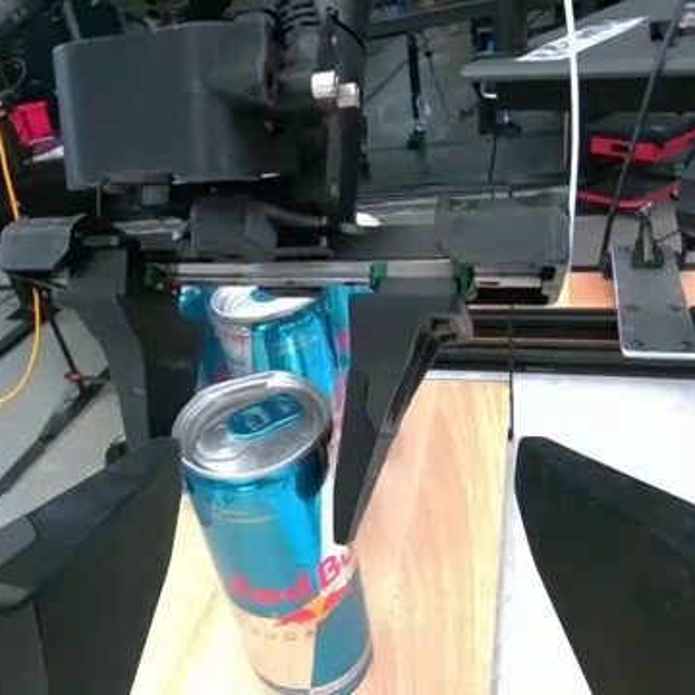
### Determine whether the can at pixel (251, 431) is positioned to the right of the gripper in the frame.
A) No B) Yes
A)

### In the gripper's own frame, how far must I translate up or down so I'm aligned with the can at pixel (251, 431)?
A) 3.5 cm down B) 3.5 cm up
A)

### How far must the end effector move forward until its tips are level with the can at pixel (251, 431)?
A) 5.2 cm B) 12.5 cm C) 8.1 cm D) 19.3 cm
C)

